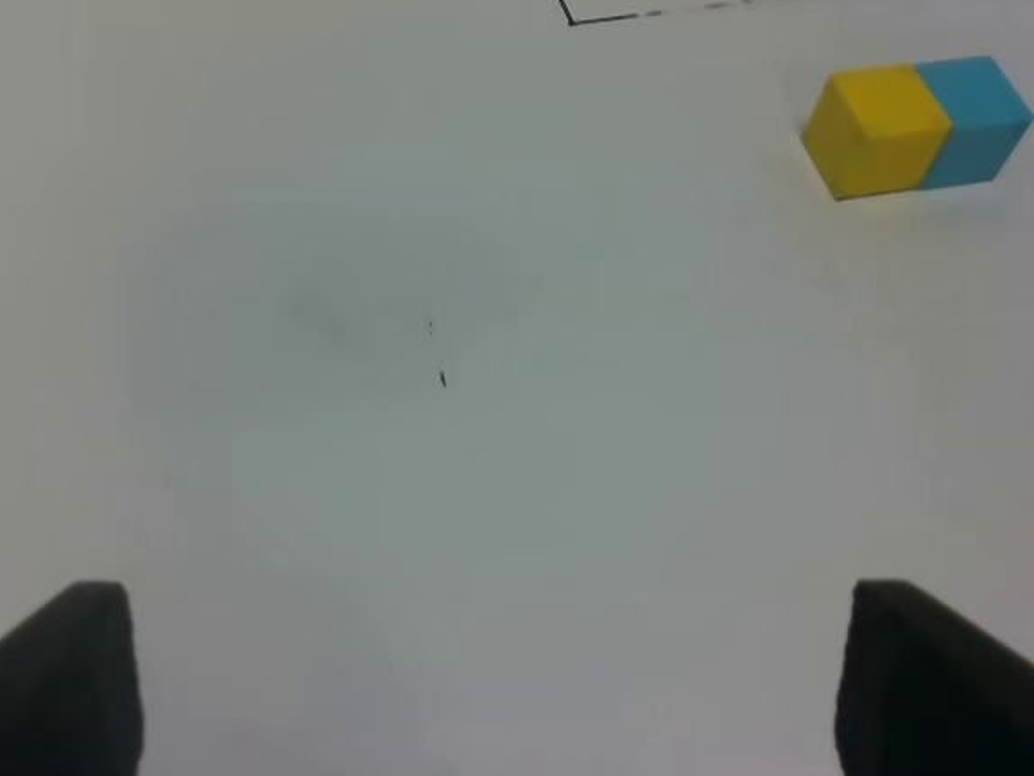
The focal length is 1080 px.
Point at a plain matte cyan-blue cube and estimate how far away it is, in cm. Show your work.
Position in the image: (988, 112)
Edge pixels: (973, 58), (977, 182)
Size in pixels = sqrt((977 - 973)^2 + (182 - 58)^2) = 124 px
Physical size: about 5.2 cm
Distance from the camera = focal length * physical size / size in pixels = 1080 * 5.2 / 124 = 45.3 cm
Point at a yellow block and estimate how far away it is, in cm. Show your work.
Position in the image: (877, 131)
Edge pixels: (869, 68), (885, 193)
Size in pixels = sqrt((885 - 869)^2 + (193 - 68)^2) = 126 px
Physical size: about 5.3 cm
Distance from the camera = focal length * physical size / size in pixels = 1080 * 5.3 / 126 = 45.4 cm
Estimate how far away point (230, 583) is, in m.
0.358
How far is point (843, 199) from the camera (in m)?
0.473
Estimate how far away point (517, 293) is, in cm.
43.4
